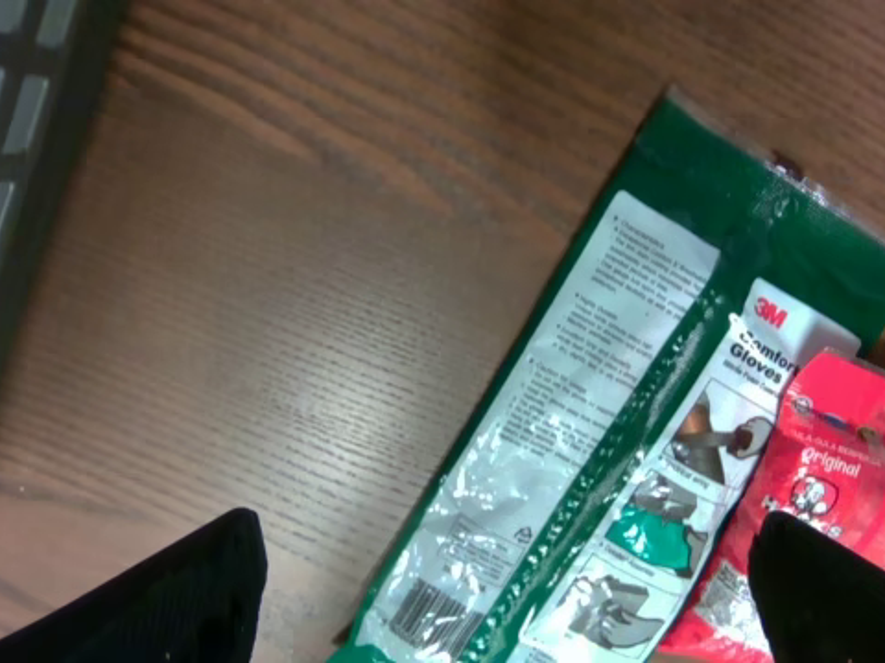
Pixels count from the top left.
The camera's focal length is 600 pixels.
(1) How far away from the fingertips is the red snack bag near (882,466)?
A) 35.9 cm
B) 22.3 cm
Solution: B
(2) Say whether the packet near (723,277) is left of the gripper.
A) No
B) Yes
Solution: A
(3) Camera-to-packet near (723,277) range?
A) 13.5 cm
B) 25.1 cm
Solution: B
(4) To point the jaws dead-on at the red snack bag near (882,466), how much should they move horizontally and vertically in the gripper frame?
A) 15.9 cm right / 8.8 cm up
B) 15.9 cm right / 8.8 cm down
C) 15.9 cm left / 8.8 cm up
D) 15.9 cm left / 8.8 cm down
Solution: B
